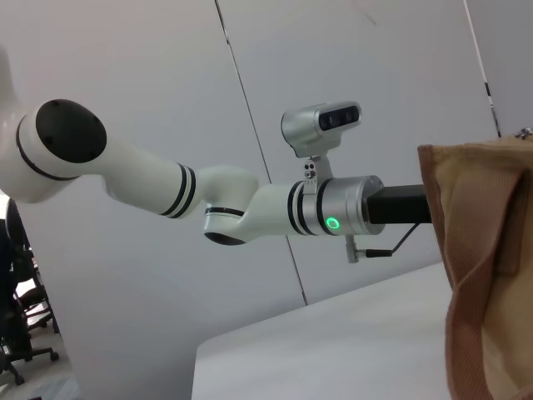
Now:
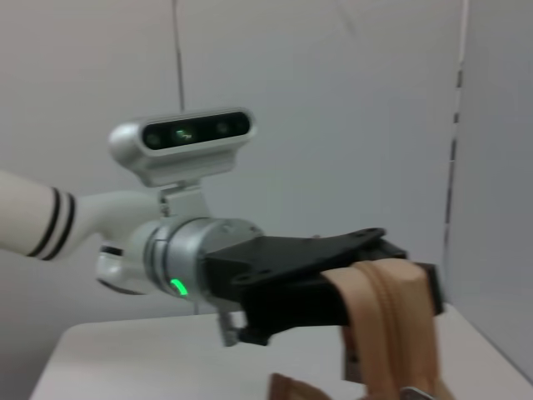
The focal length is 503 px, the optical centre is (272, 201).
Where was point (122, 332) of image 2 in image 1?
[250, 334]
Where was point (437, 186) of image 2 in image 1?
[486, 135]
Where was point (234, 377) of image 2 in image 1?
[367, 326]
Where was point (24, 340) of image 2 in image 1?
[162, 372]
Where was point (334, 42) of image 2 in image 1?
[359, 38]
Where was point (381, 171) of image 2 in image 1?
[433, 134]
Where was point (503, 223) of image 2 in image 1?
out of view
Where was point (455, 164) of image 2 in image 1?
[495, 111]
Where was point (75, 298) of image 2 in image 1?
[199, 319]
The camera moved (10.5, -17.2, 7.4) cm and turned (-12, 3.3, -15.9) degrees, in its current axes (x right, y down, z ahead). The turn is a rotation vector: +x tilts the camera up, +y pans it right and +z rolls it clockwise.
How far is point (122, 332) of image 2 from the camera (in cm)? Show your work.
Match in image 1: (250, 334)
Lens distortion: small
With the camera's turn undone = (250, 334) rotated by (12, -3.3, 15.9) degrees = (202, 213)
Shift in y = 213 - 332 = -119 px
Pixels from centre = 213 - 201 = 12 px
Depth = (focal length · move down - pixels from centre · move ahead) / shift = (503 · (-17.2) - 12 · 7.4) / (-119) = (-8651.6 - 88.8) / (-119) = -8740.4 / (-119) = 73.4 cm
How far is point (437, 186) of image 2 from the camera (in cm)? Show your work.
Match in image 1: (486, 135)
Lens distortion: small
With the camera's turn undone = (486, 135) rotated by (12, -3.3, 15.9) degrees = (485, 87)
Shift in y = 87 - 186 = -99 px
Pixels from centre = 87 - 201 = -114 px
Depth = (focal length · move down - pixels from centre · move ahead) / shift = (503 · (-17.2) - (-114) · 7.4) / (-99) = (-8651.6 - (-843.6)) / (-99) = -7808 / (-99) = 78.9 cm
